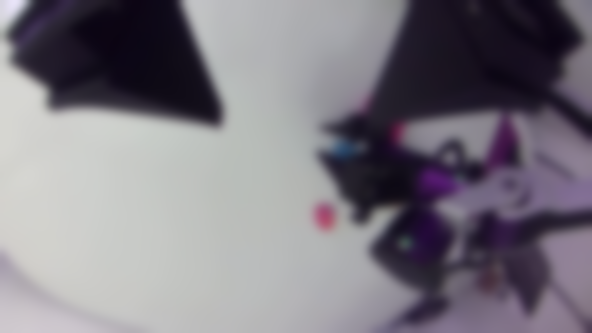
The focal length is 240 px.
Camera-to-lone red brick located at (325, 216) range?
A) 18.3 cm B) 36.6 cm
B
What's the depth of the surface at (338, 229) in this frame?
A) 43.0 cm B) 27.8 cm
A
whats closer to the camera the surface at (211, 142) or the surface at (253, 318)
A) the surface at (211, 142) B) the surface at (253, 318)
A
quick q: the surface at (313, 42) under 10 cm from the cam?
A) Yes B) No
B
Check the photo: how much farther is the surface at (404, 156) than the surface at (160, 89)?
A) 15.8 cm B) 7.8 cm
A
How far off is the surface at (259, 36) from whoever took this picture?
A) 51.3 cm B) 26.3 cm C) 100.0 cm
B
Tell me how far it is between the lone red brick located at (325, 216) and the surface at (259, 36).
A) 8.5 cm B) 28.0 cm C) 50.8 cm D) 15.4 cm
B
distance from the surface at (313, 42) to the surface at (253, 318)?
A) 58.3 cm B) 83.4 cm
A
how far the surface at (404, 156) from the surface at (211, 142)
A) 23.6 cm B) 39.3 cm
A
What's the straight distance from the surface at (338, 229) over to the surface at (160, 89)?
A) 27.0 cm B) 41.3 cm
B
